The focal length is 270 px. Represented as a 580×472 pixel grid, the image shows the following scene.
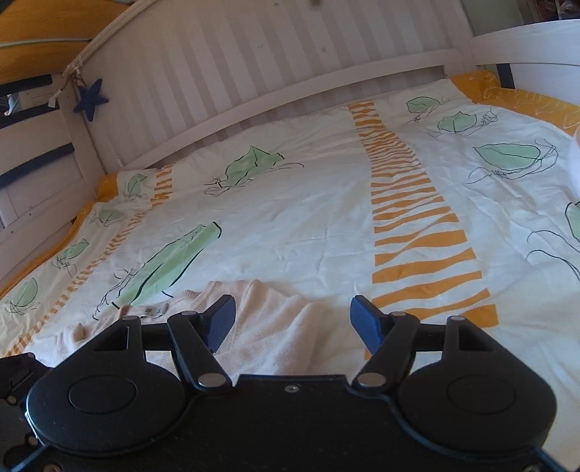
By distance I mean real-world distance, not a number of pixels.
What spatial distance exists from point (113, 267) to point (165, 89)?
91.4 cm

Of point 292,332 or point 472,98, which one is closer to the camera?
point 292,332

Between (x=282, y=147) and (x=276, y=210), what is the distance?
53.1cm

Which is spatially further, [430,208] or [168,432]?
[430,208]

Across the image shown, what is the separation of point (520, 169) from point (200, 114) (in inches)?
47.72

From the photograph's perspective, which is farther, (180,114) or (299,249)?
(180,114)

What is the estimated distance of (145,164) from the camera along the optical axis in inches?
46.87

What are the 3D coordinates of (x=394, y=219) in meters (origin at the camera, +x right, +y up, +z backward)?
(0.126, 0.023, -0.322)

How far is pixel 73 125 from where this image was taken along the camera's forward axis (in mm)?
1039

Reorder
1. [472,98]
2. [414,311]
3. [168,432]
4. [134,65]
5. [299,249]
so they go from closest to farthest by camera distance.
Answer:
[168,432]
[414,311]
[299,249]
[472,98]
[134,65]

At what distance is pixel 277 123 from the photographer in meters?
0.976

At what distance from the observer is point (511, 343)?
4.67 inches

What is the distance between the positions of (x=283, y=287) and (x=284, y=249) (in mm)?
78

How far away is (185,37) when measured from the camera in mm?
917

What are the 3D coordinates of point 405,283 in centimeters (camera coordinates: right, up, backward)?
(9.6, -3.9, -21.8)

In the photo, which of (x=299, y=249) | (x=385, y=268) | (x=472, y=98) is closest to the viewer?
(x=385, y=268)

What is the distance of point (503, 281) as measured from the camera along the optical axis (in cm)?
16.1

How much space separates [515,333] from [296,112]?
111.1 cm

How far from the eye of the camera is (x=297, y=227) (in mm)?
386

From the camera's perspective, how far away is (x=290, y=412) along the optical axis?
0.048m

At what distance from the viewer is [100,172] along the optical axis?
4.042ft

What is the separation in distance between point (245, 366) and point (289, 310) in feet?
0.202

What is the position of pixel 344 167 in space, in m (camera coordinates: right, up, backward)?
(0.109, 0.151, -0.567)
